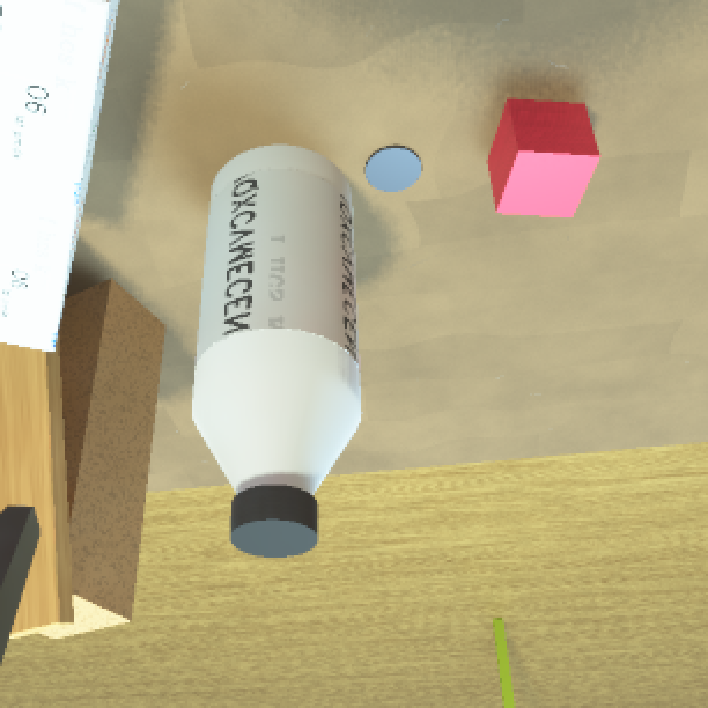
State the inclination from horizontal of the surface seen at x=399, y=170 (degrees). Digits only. 0
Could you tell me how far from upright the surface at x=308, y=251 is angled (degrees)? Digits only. 0
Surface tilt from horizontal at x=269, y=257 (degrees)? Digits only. 90
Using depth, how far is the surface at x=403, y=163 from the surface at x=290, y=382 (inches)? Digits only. 5.0
